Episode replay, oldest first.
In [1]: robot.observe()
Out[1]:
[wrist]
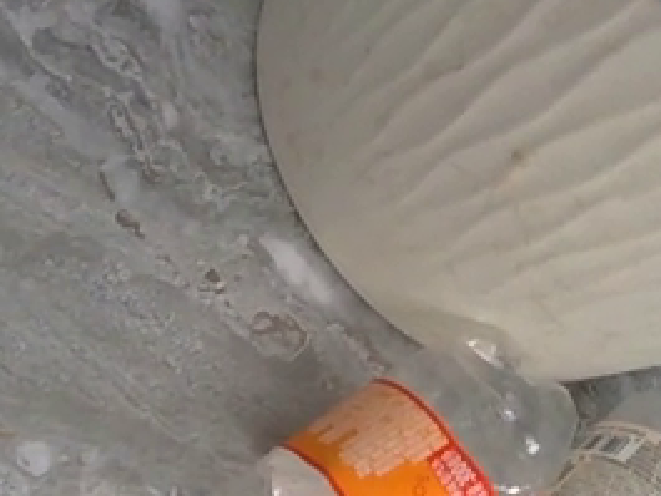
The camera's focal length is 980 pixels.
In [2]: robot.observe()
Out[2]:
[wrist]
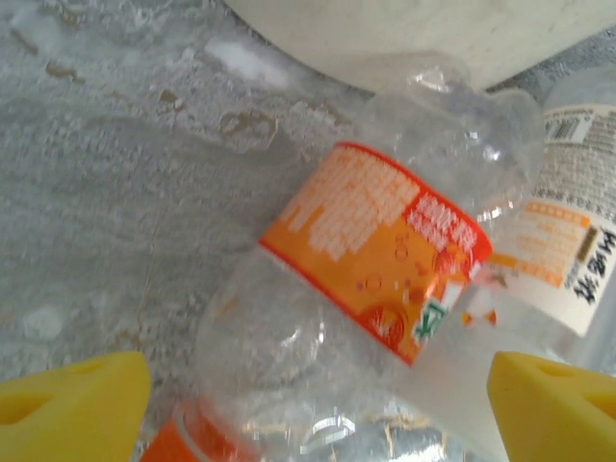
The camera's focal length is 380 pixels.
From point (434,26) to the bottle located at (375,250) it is 69 mm.
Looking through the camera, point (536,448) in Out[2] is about 75 mm away.
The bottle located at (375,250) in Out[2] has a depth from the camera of 97 mm.
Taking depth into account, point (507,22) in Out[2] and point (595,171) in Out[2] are 59 mm apart.
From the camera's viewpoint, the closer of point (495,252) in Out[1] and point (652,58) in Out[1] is point (652,58) in Out[1].
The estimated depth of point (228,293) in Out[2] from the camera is 113 mm.
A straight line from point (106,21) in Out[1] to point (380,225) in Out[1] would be 121 mm long.
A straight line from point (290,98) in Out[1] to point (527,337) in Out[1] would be 112 mm long.
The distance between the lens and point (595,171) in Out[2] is 125 mm.
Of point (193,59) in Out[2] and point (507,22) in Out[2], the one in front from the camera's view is point (507,22) in Out[2].
